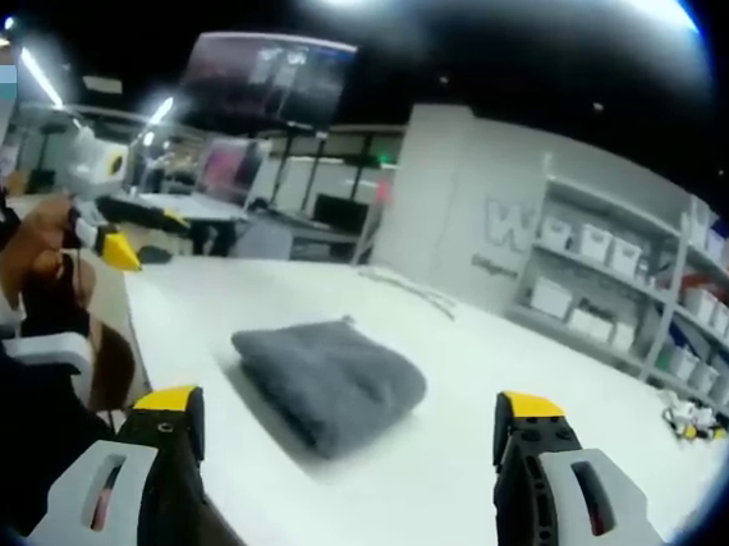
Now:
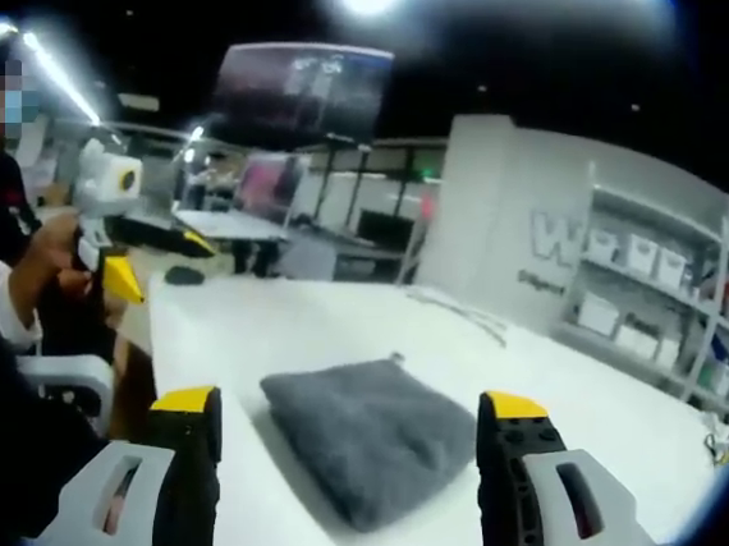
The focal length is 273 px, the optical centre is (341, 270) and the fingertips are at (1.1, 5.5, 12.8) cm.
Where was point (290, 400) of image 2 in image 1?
[258, 350]
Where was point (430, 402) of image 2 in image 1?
[378, 353]
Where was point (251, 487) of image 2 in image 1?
[227, 426]
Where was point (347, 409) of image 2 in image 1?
[308, 359]
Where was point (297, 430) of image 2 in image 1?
[266, 373]
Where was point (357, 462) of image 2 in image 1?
[318, 399]
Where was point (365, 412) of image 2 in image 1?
[323, 361]
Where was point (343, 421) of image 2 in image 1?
[305, 368]
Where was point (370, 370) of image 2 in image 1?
[326, 329]
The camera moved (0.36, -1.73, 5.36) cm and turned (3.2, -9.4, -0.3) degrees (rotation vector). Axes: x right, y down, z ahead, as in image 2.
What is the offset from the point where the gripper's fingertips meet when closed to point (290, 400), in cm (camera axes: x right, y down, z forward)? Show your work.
In image 1: (258, 350)
Lens distortion: too large to triangulate
Depth by eye ≈ 23.0 cm
Right of the camera ≈ -4.8 cm
Down from the camera ≈ 12.1 cm
Offset = (right, down, depth) - fingertips = (-4.8, 12.1, 23.0) - (1.1, 5.5, 12.8) = (-5.9, 6.6, 10.2) cm
If I closed now, would that point be between the fingertips? no
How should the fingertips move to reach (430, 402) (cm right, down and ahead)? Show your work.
In image 1: (378, 353)
Lens distortion: too large to triangulate
Depth by eye ≈ 25.3 cm
Right of the camera ≈ 9.4 cm
Down from the camera ≈ 13.9 cm
Offset = (right, down, depth) - fingertips = (9.4, 13.9, 25.3) - (1.1, 5.5, 12.8) = (8.3, 8.4, 12.5) cm
If I closed now, would that point be between the fingertips? no
